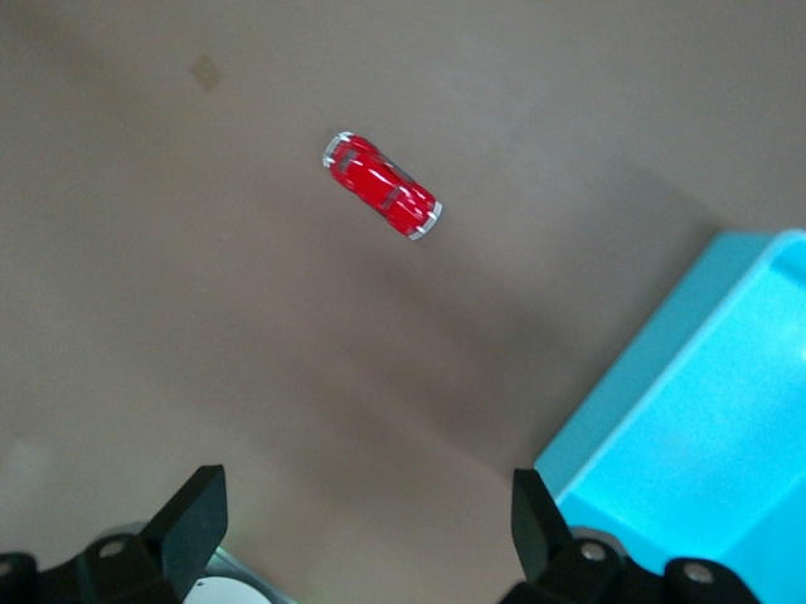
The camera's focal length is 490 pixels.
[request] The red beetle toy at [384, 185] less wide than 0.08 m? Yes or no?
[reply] yes
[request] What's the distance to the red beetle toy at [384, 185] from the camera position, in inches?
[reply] ~17.0 in
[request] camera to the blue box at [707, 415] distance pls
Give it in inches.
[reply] ~18.8 in
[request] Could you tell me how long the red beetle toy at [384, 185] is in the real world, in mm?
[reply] ~120 mm
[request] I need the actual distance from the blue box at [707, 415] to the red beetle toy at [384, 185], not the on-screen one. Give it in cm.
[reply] ~38.5 cm
